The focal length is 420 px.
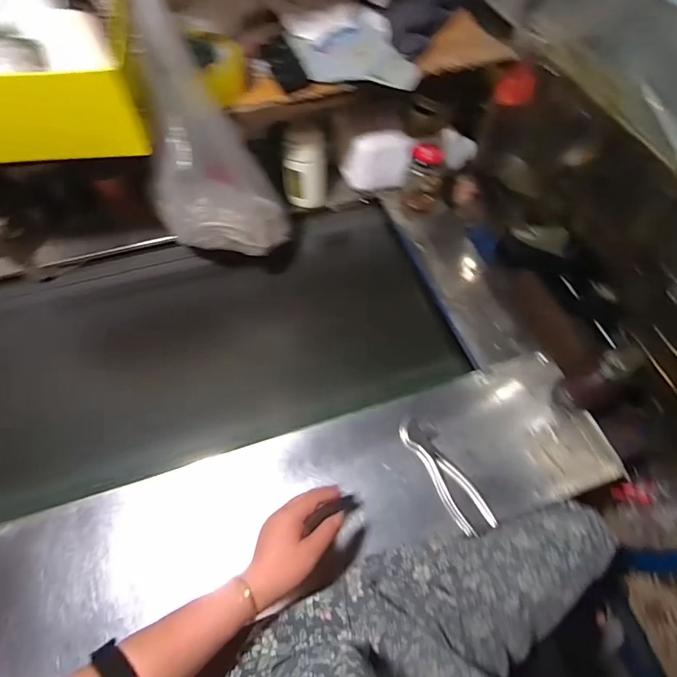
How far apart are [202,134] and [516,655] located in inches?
32.36

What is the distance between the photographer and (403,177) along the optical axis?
34.54 inches

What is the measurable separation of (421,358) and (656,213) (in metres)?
0.464

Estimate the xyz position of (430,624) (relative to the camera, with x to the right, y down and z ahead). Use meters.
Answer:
(0.107, 0.330, 0.467)

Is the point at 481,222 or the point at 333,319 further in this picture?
the point at 481,222

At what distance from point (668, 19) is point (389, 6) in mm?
413

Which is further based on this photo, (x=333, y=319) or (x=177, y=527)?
(x=333, y=319)

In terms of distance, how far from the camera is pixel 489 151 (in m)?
0.889

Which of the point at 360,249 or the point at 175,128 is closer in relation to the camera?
the point at 175,128

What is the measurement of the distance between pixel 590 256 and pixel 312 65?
650 millimetres

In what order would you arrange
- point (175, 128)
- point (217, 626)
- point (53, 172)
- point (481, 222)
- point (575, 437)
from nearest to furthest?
point (217, 626)
point (175, 128)
point (575, 437)
point (53, 172)
point (481, 222)

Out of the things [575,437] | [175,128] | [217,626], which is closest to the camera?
[217,626]

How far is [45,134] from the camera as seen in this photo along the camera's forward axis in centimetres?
55.9

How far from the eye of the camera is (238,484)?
608 millimetres

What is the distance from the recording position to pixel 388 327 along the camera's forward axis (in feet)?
2.879

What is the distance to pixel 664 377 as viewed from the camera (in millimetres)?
840

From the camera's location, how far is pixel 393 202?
3.063ft

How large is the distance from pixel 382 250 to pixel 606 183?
16.86 inches

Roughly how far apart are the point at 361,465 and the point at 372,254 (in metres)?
0.467

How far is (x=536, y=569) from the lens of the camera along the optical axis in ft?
1.639

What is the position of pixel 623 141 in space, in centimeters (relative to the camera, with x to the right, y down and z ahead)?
(46.5, -32.1, 66.7)

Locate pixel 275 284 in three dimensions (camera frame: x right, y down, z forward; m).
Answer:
(-0.127, -0.111, 0.862)

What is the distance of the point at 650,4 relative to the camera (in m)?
0.513
